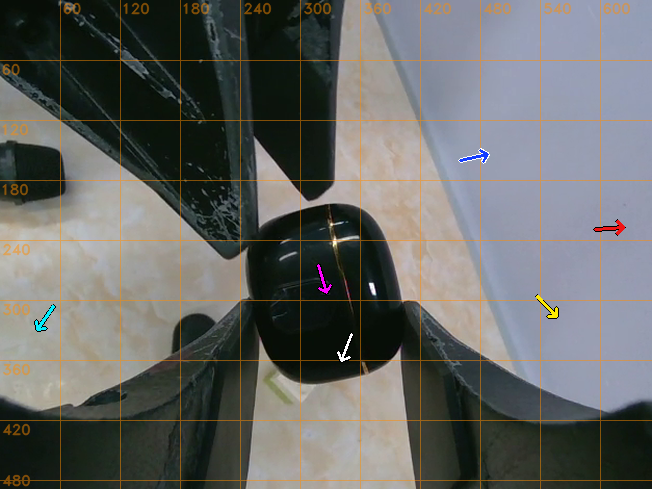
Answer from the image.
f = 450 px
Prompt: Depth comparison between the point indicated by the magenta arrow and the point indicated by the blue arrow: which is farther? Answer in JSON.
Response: {"estimate": "point indicated by the blue arrow"}

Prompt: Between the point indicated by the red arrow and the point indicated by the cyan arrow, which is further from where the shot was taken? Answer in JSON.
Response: {"estimate": "point indicated by the red arrow"}

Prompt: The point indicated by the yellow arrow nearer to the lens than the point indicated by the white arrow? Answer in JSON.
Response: {"estimate": false}

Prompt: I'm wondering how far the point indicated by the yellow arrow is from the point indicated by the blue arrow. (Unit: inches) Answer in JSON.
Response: {"estimate_in": 8.8}

